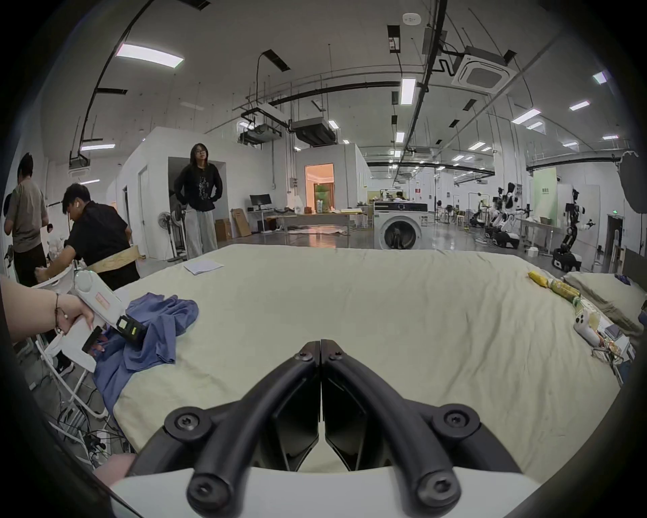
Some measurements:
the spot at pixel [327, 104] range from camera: 6168mm.
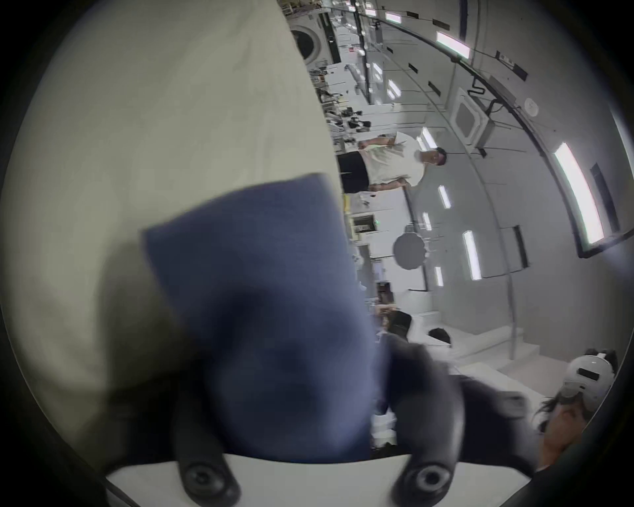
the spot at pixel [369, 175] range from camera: 1736mm.
